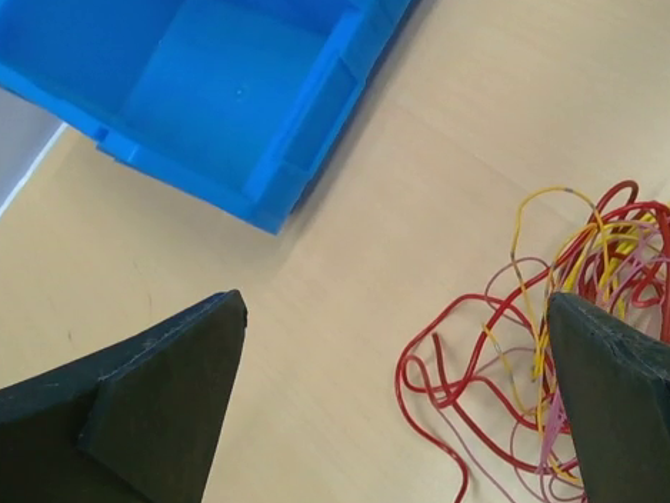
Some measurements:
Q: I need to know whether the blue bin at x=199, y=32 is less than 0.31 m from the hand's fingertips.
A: no
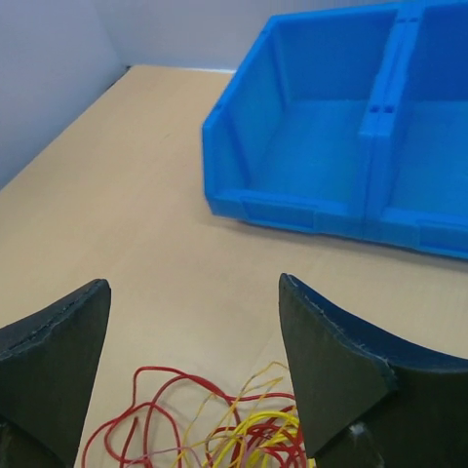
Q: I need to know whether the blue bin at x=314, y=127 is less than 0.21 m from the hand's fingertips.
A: no
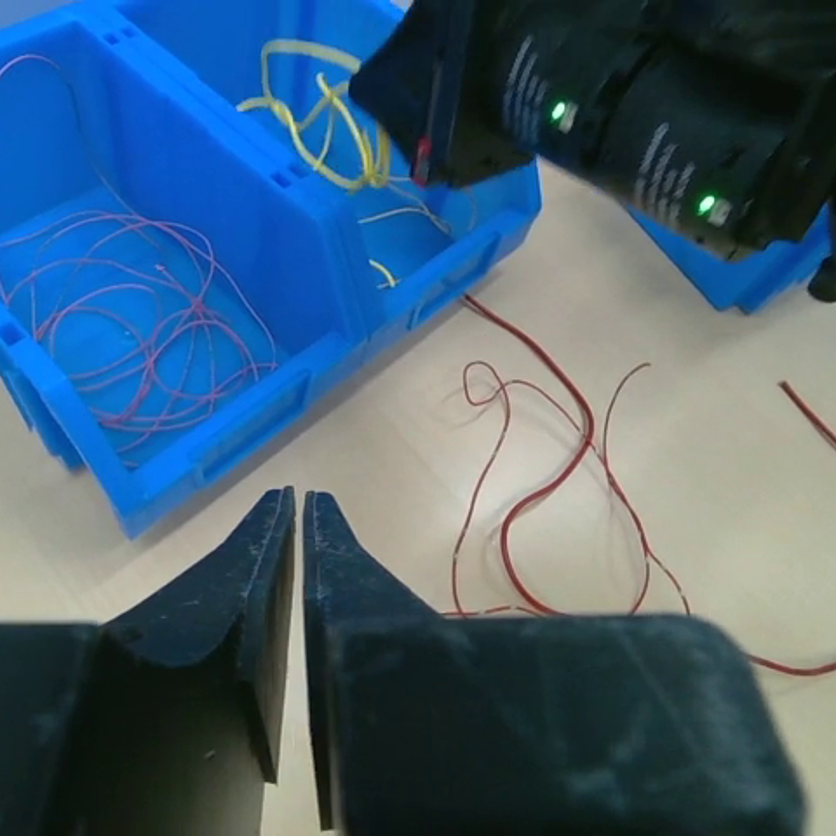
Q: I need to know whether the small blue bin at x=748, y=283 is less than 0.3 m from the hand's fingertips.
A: no
